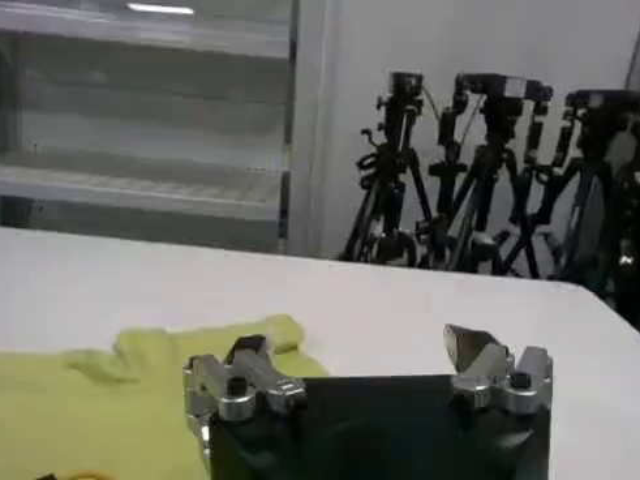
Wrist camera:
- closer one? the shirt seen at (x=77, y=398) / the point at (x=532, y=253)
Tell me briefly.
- The shirt seen at (x=77, y=398), by the look of it.
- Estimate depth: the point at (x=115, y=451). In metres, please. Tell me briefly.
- 0.26 m, roughly.
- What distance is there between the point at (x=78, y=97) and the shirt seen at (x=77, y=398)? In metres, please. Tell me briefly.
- Straight line: 1.32 m.
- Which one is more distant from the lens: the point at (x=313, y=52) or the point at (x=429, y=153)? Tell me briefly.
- the point at (x=429, y=153)
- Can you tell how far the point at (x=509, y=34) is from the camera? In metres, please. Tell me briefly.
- It's 1.42 m away.
